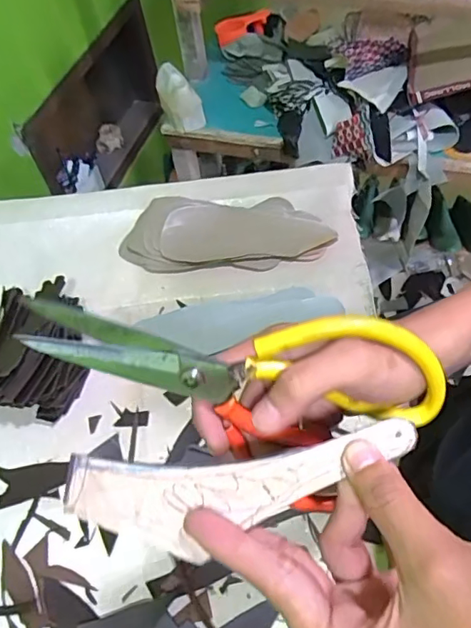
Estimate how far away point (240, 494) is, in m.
0.236
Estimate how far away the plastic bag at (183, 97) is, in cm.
116.0
